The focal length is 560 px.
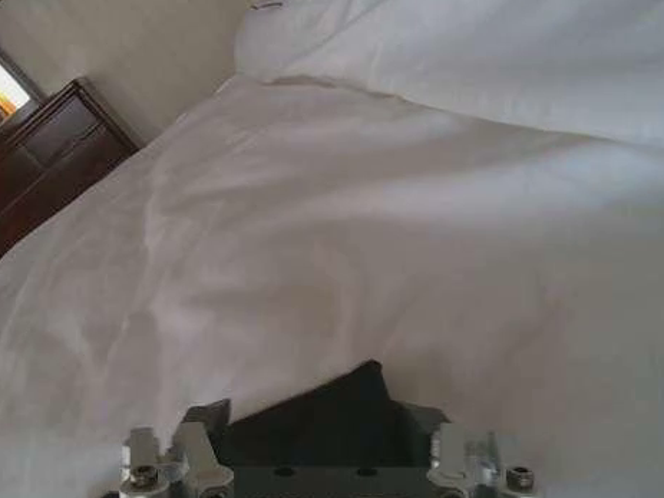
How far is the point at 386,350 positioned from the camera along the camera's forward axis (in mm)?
254

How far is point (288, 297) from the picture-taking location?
1.111 feet

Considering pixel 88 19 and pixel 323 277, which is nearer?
pixel 323 277

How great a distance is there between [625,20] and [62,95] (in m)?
2.811

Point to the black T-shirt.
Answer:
(327, 408)

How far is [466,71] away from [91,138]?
2.677 meters

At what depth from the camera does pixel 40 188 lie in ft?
8.847

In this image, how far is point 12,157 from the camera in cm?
262.0

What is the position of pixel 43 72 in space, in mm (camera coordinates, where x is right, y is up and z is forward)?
(-1549, 951, 2961)

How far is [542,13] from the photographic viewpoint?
0.321m

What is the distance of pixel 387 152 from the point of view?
416 millimetres

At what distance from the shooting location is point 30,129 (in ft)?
8.571

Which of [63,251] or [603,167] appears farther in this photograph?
[63,251]

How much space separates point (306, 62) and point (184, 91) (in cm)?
268.4

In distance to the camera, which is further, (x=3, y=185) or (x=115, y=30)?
(x=115, y=30)

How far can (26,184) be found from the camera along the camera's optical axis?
2.674 meters

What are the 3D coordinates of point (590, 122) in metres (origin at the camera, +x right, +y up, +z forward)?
(0.118, 0.058, 0.274)

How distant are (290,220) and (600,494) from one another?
11.63 inches
